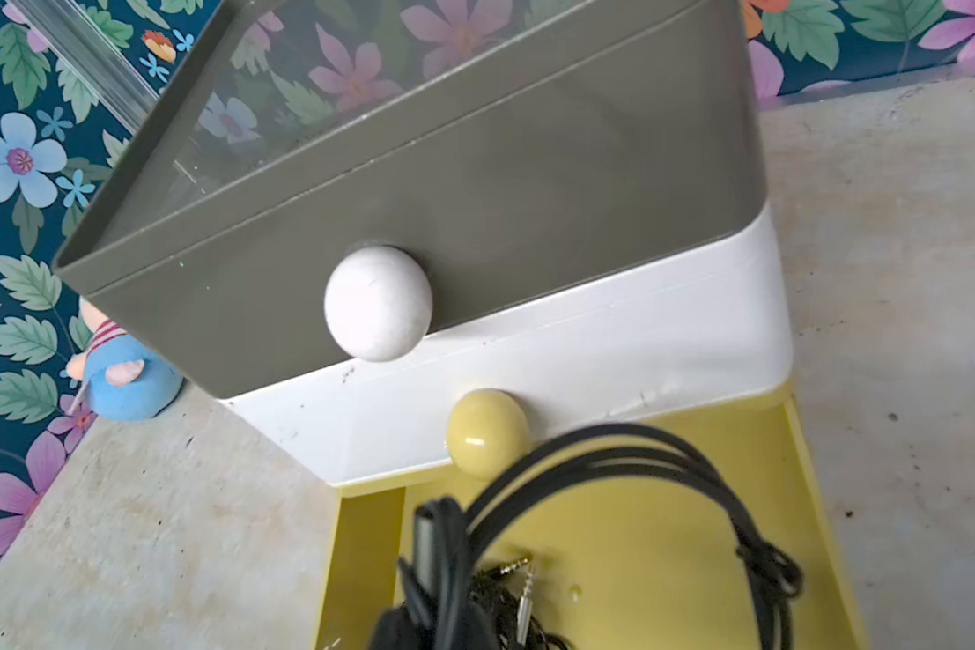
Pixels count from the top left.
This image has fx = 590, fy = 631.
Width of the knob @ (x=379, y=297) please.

0.027 m

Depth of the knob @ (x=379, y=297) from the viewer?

0.148 m

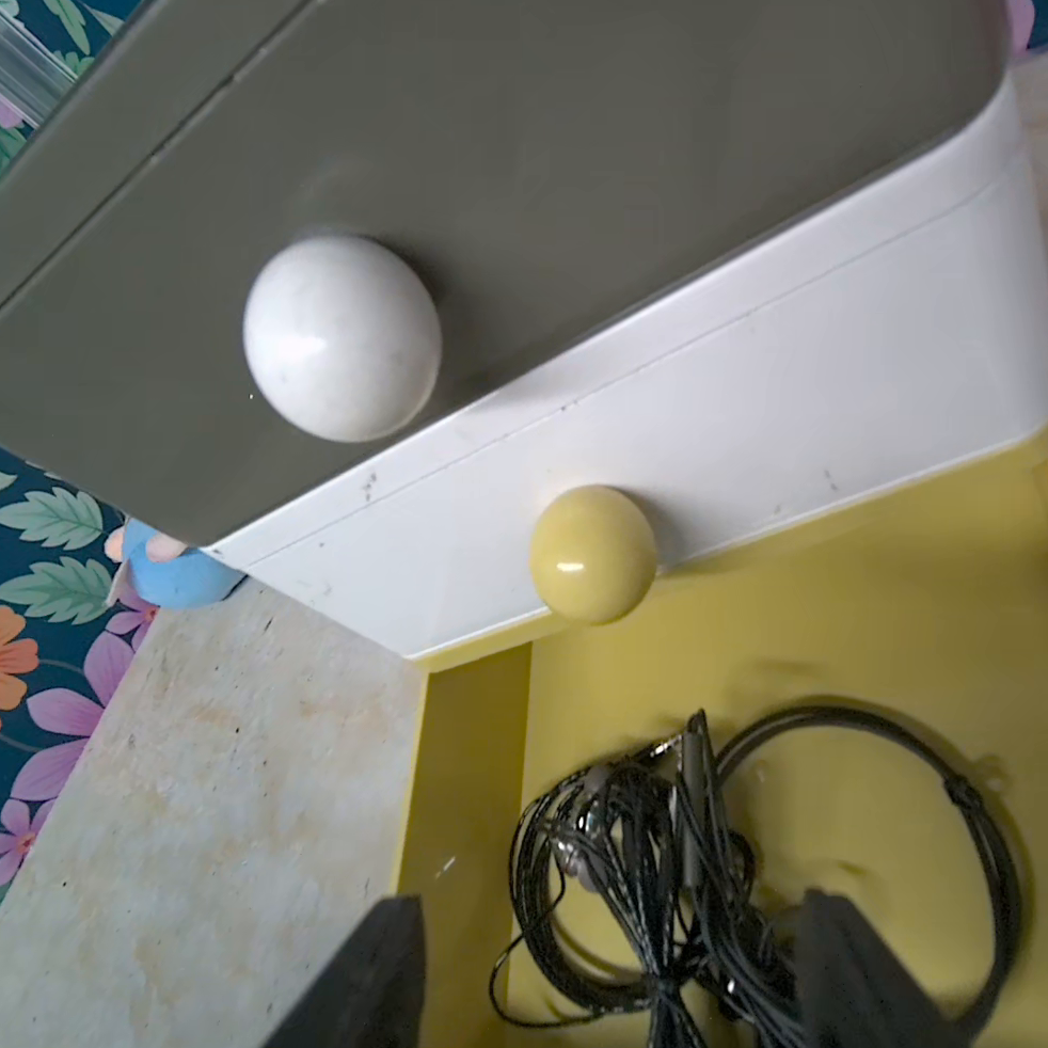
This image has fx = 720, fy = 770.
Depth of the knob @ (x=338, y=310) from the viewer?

0.102 m

